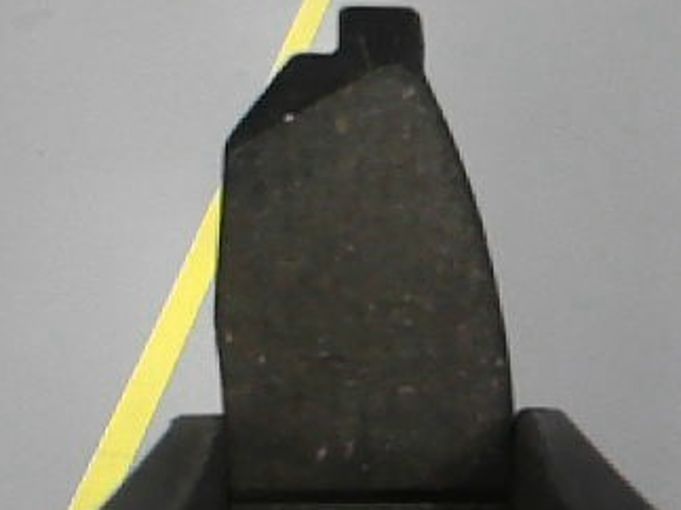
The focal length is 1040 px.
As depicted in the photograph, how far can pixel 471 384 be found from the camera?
129 millimetres

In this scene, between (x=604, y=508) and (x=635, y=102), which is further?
(x=635, y=102)

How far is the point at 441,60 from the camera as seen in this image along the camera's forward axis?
1.885 m

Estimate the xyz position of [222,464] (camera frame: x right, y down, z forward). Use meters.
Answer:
(-0.014, 0.025, 0.123)

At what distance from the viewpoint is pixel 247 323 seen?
12.7cm

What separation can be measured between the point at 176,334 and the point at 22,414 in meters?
0.231

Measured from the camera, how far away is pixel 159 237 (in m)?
1.652

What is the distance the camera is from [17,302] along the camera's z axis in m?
1.583

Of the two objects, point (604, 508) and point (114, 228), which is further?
point (114, 228)

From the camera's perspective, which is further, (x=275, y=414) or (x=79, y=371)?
(x=79, y=371)

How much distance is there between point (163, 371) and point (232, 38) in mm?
846

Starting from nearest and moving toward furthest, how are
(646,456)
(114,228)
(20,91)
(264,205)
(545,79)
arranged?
(264,205)
(646,456)
(114,228)
(545,79)
(20,91)

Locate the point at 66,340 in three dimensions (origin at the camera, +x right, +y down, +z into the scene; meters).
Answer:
(-0.393, 0.123, 1.515)

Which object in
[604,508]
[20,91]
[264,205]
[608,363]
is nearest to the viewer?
[604,508]

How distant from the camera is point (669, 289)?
1457 mm

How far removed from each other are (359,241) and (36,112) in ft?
6.299

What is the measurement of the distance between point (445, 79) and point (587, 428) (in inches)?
29.57

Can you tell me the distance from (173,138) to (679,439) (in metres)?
1.003

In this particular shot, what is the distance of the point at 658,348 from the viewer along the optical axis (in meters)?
1.386

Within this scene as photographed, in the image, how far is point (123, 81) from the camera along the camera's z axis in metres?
1.988

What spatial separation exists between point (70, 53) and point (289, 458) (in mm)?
2065

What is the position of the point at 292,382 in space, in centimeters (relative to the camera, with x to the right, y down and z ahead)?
(-0.6, 1.6, 12.7)

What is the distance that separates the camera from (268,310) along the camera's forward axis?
0.417 feet
